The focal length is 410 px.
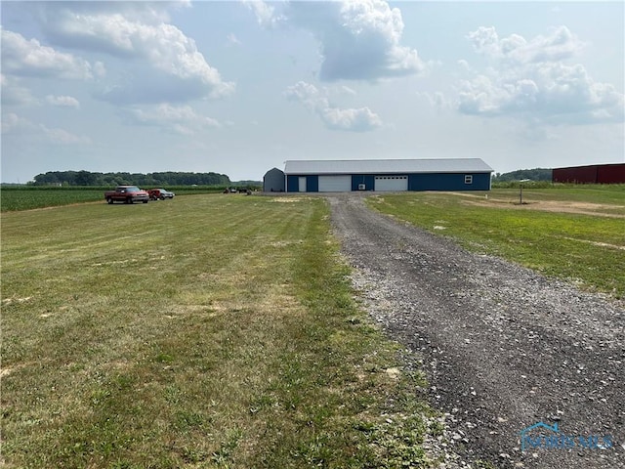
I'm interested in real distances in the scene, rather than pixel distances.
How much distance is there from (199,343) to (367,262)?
6531 mm

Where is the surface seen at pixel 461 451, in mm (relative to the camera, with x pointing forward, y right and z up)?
(3346, 1203, -1755)

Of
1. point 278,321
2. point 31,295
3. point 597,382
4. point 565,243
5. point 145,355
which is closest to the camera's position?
point 597,382

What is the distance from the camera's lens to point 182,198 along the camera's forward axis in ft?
166

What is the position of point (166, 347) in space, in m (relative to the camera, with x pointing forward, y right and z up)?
(5.49, -1.94, -1.50)

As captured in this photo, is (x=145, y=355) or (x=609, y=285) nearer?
(x=145, y=355)

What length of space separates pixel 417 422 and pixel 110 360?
369cm

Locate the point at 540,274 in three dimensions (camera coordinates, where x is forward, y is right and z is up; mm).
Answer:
(9688, 5332, -925)

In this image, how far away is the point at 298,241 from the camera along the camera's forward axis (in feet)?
50.3

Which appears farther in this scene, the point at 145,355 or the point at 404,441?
the point at 145,355

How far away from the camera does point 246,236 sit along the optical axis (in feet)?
55.0

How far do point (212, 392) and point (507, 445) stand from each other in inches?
110

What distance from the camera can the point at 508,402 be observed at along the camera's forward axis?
161 inches

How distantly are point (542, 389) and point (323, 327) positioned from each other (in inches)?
116

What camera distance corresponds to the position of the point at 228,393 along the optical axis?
169 inches

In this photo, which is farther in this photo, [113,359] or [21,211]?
[21,211]

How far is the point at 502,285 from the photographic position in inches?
343

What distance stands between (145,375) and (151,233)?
1417 cm

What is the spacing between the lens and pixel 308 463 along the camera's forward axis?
10.6 feet

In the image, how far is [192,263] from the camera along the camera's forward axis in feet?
36.9

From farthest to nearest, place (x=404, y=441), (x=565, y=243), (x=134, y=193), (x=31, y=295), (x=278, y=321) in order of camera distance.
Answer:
1. (x=134, y=193)
2. (x=565, y=243)
3. (x=31, y=295)
4. (x=278, y=321)
5. (x=404, y=441)

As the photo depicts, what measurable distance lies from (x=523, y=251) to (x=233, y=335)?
1009 cm

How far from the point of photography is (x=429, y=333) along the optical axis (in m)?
6.00
